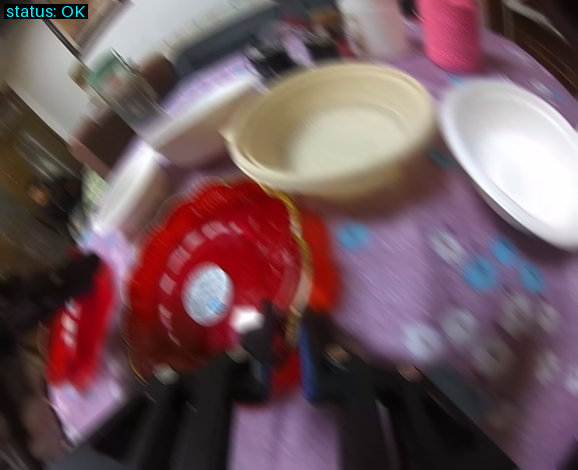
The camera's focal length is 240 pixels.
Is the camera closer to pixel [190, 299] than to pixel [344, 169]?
no
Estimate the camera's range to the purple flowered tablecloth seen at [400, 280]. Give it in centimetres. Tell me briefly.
Around 11.7 centimetres.
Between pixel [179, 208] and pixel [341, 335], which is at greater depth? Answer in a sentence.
Pixel [179, 208] is further away.
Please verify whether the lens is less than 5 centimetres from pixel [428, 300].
no
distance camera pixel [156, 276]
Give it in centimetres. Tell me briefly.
Looks like 17.3 centimetres.
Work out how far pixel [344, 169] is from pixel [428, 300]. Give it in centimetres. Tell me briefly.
Close to 8.1 centimetres.
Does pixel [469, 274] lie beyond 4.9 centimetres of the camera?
yes
